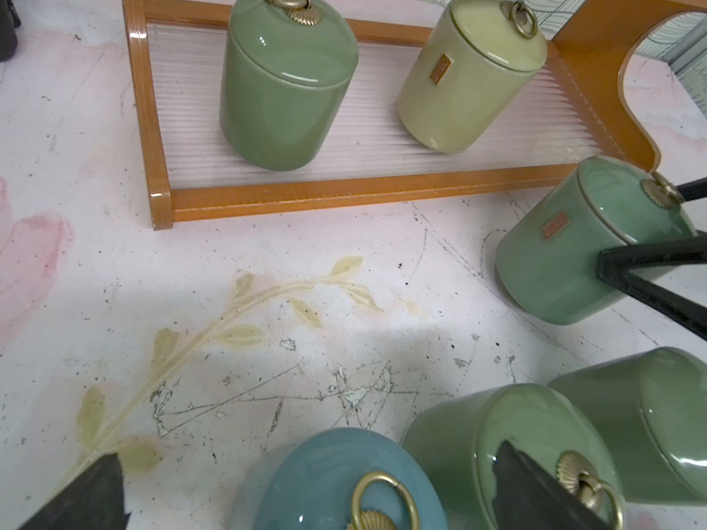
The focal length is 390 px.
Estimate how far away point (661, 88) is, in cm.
56.5
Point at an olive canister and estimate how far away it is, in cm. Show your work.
Location: (485, 49)
Endpoints: (425, 45), (513, 96)
Span in the image = √((513 − 425)² + (96 − 45)²) = 102 px
True span ≈ 7.3 cm
Distance from the camera = focal length × true span / span in the image = 390 × 7.3 / 102 = 27.9 cm
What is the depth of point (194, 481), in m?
0.191
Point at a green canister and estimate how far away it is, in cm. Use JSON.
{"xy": [679, 430], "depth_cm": 19.0}
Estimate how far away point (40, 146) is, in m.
0.242
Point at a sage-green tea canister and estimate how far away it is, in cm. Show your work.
Location: (291, 55)
Endpoints: (223, 69), (348, 84)
Span in the image = √((348 − 223)² + (84 − 69)²) = 126 px
True span ≈ 7.0 cm
Distance from the camera = focal length × true span / span in the image = 390 × 7.0 / 126 = 21.7 cm
